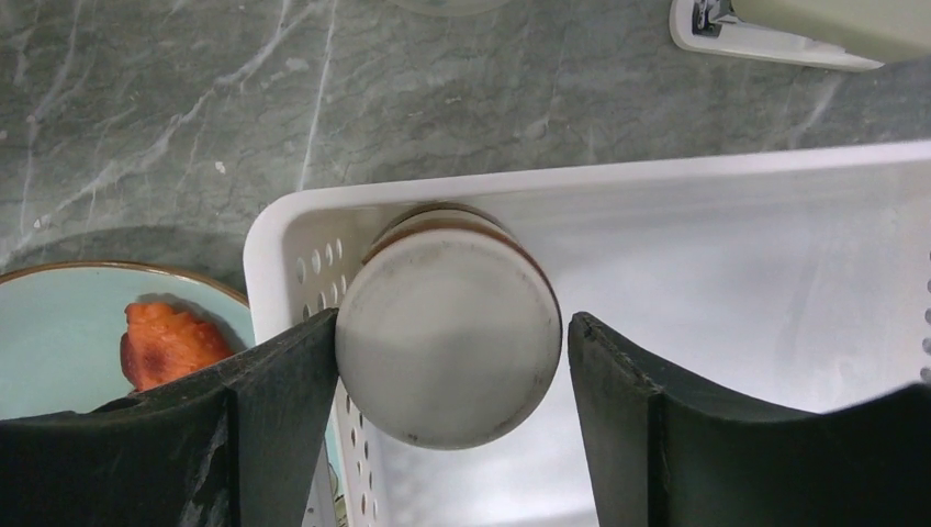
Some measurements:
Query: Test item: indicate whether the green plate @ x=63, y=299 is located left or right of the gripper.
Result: Left
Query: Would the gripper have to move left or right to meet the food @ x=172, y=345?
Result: Left
